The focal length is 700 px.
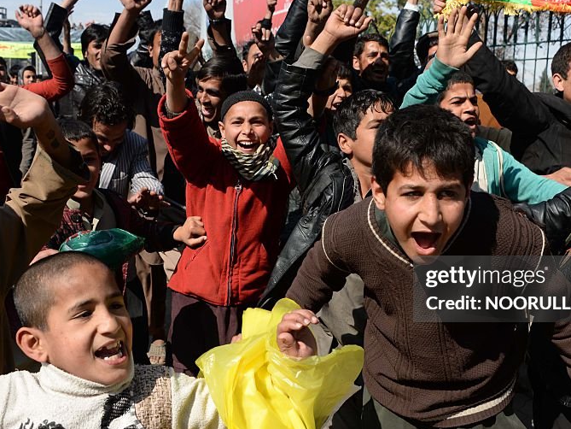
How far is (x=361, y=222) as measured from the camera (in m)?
2.28

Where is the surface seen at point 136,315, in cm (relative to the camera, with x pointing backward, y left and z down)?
(-356, 74, 50)

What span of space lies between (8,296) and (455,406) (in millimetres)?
1713

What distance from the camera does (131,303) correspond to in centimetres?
356

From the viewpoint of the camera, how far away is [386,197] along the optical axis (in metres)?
2.16

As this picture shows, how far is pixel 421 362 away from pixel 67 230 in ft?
5.55

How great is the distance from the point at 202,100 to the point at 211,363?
280 cm

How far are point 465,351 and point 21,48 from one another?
2730cm

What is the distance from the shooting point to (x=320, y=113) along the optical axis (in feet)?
13.4

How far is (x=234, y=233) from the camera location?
319 cm

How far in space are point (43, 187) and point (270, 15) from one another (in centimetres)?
418

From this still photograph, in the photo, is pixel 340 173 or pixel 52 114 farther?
pixel 340 173

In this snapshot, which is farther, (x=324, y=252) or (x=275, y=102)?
(x=275, y=102)

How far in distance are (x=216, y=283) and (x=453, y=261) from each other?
1341 millimetres

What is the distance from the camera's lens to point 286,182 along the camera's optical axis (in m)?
3.35

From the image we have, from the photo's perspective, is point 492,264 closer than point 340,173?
Yes

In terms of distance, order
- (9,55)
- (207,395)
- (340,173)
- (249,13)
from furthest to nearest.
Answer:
(9,55), (249,13), (340,173), (207,395)

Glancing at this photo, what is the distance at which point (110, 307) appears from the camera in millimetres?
1962

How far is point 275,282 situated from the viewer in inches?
114

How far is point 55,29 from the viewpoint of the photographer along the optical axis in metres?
5.54

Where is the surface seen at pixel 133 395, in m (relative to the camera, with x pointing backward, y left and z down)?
(-1.92, 0.41, 0.48)

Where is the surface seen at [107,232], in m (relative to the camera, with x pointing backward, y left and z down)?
(-2.62, 0.65, 0.07)

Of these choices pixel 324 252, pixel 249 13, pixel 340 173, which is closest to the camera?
pixel 324 252
